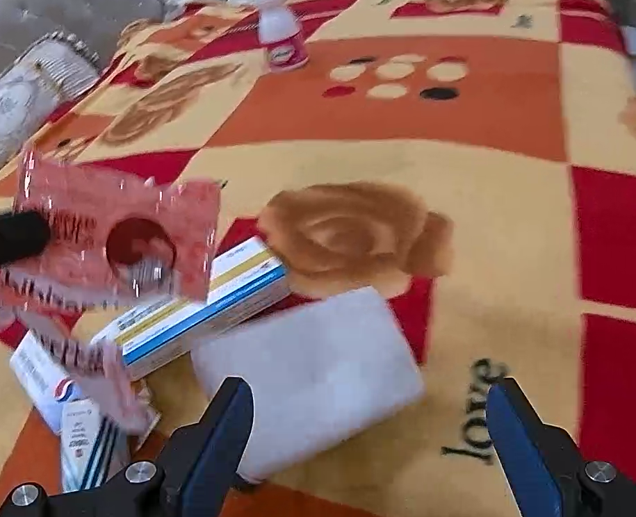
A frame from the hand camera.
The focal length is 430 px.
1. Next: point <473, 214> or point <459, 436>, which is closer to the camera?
point <459, 436>
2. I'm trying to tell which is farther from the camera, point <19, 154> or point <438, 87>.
point <19, 154>
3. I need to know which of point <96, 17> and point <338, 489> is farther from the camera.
point <96, 17>
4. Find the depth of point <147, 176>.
around 42.0 centimetres
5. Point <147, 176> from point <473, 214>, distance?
around 32.6 centimetres
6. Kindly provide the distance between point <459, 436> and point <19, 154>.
around 103.7 centimetres
